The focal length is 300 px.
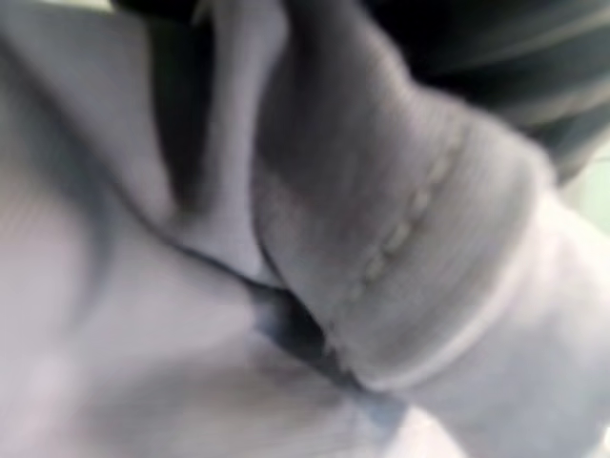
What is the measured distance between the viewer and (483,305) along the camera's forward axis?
41mm

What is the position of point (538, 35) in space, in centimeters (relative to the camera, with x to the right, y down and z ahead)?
(3.7, -3.5, 4.9)

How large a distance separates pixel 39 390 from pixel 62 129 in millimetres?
38

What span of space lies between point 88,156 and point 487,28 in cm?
6.6

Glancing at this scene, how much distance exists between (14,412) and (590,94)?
113 millimetres

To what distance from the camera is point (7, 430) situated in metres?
0.04

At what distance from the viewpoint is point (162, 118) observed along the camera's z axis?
45 millimetres

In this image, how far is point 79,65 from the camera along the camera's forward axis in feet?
0.13

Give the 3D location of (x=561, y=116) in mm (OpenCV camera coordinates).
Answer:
(52, -27, 62)

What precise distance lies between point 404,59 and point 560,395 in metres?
0.06

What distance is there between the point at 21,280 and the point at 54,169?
0.051 ft

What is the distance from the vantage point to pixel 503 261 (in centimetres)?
4.1

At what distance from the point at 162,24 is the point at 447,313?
59 millimetres

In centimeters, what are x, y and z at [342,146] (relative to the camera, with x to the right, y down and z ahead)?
(0.5, -1.5, 4.5)

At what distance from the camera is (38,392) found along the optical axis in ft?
0.14

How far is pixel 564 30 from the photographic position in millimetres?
49

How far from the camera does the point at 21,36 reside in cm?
3.8

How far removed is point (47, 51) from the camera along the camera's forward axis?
0.130 ft
